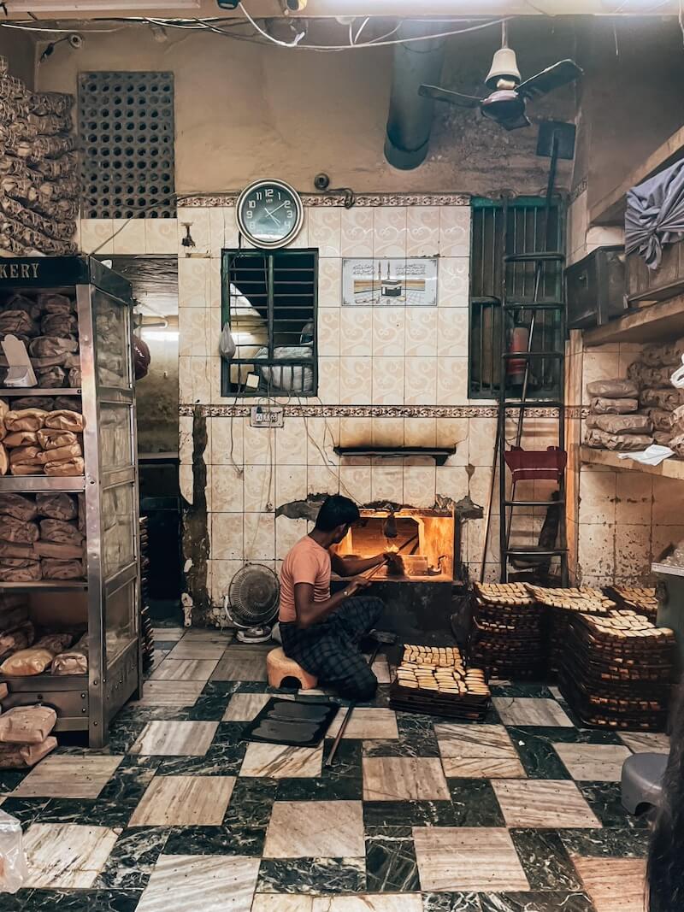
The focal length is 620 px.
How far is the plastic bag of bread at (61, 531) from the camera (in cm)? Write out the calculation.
Edges: (39, 530), (83, 535)
Real span ≈ 27.2 cm
Span in pixels = sqrt((83 - 39)^2 + (535 - 530)^2) = 44 px
Distance from the camera = focal length * real span / span in pixels = 620 * 27.2 / 44 = 383.3 cm
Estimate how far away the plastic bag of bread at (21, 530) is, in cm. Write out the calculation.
Edges: (0, 530), (38, 530)
Real span ≈ 23.5 cm
Span in pixels = 38 - 0 = 38 px
Distance from the camera = focal length * real span / span in pixels = 620 * 23.5 / 38 = 383.4 cm
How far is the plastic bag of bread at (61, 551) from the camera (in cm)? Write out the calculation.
Edges: (34, 549), (83, 553)
Real span ≈ 30.3 cm
Span in pixels = sqrt((83 - 34)^2 + (553 - 549)^2) = 49 px
Distance from the camera = focal length * real span / span in pixels = 620 * 30.3 / 49 = 383.4 cm
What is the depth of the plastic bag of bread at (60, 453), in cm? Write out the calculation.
Edges: (40, 460), (81, 447)
Real span ≈ 25.6 cm
Span in pixels = sqrt((81 - 40)^2 + (460 - 447)^2) = 43 px
Distance from the camera = focal length * real span / span in pixels = 620 * 25.6 / 43 = 369.1 cm
